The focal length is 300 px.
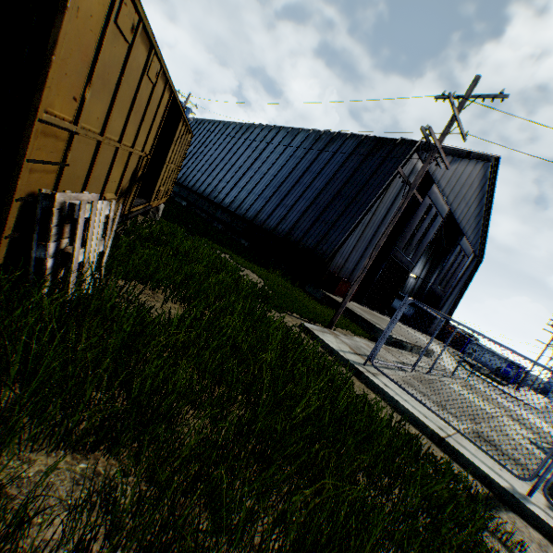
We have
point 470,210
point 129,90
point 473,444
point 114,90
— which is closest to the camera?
point 114,90

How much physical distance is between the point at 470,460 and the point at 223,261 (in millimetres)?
8085

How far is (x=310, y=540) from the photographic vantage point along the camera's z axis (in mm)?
2011

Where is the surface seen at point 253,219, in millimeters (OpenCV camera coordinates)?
(-1788, -4580, 23953)

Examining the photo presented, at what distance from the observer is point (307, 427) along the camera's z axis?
3.11m

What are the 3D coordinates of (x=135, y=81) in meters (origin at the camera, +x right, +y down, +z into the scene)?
(-2.19, -3.03, 4.64)

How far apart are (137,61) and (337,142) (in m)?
20.9

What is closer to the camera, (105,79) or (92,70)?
(92,70)

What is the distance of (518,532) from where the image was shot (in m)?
4.24

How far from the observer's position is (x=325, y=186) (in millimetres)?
21126

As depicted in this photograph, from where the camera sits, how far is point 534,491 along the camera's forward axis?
5.64m

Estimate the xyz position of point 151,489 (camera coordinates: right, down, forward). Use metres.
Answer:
(-0.89, 1.53, 2.12)

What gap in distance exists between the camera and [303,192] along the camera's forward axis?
22.1m

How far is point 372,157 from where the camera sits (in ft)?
65.5

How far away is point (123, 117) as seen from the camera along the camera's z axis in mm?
4756

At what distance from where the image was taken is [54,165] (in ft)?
10.9

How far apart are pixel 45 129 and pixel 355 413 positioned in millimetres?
4783

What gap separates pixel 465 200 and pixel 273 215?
17513mm

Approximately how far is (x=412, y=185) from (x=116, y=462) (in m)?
10.7

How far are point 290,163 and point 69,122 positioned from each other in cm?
2327

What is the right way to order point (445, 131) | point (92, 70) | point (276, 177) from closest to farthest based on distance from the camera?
point (92, 70) < point (445, 131) < point (276, 177)

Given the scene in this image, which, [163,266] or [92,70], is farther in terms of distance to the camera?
[163,266]

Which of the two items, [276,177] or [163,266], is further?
[276,177]
